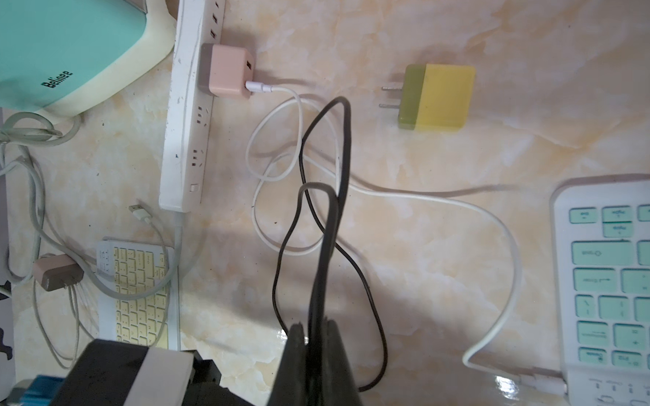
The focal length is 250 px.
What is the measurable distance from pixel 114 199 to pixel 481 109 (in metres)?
0.441

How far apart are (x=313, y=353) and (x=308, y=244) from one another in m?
0.165

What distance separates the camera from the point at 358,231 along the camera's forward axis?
230mm

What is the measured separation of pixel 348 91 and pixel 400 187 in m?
0.094

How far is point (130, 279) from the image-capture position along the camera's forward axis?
1.036 feet

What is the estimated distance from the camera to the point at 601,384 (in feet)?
0.601

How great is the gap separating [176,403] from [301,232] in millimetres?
158

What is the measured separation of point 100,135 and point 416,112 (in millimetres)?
416

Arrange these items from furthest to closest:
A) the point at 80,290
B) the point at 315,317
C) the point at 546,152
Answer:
1. the point at 80,290
2. the point at 546,152
3. the point at 315,317

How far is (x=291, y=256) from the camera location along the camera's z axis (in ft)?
0.819

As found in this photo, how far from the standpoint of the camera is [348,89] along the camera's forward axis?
22.7 centimetres

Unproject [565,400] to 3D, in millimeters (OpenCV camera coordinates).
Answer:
(171, 132, 192)

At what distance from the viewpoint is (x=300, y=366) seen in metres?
0.072

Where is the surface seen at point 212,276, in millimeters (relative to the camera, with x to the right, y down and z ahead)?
(-133, 80, 280)

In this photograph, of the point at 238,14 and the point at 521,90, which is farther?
the point at 238,14

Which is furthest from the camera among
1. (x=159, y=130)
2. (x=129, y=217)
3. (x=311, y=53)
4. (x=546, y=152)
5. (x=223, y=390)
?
(x=129, y=217)

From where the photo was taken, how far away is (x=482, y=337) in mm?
205

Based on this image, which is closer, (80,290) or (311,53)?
(311,53)

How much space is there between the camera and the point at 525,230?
19.4cm

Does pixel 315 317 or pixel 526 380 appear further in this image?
pixel 526 380

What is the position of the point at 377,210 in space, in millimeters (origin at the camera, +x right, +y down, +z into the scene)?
(46, 6, 224)

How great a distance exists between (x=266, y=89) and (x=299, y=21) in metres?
0.069

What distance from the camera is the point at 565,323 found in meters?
0.188
